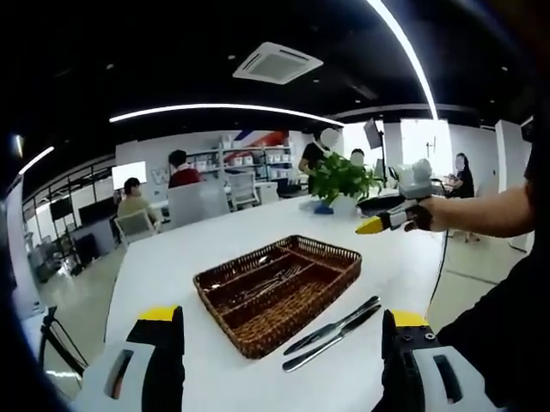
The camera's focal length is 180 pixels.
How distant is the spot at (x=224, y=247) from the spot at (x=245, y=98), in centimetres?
Roughly 381.5 cm.
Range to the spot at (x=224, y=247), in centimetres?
Roughly 67.4 cm.
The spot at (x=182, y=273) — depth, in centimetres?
Roughly 49.4 cm.
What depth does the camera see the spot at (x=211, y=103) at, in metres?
Roughly 3.042 m.
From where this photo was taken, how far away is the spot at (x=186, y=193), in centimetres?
Roughly 116.6 cm.
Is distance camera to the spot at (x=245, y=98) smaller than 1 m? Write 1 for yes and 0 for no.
0
